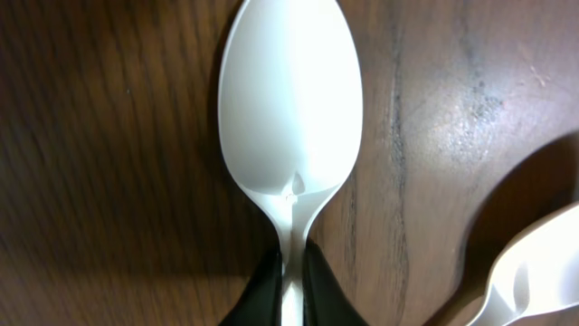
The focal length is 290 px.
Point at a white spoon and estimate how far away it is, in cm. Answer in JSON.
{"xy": [290, 81], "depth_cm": 7.1}
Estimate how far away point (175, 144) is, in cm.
8.0
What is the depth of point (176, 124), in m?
0.078
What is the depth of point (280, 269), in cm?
7.5
